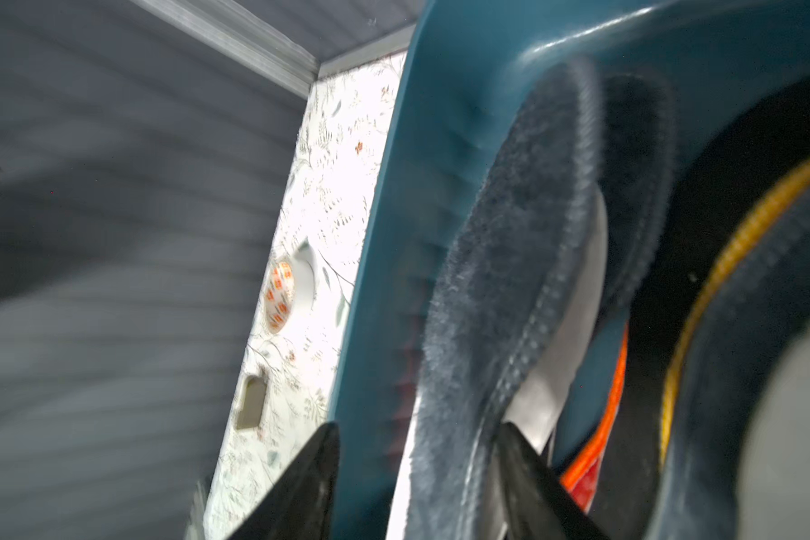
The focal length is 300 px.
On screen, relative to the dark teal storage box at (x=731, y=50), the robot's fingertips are lower.
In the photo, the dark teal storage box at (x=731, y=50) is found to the right of the gripper.
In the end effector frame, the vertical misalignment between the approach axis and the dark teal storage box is 105 mm up.
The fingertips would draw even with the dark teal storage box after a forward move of 81 mm.
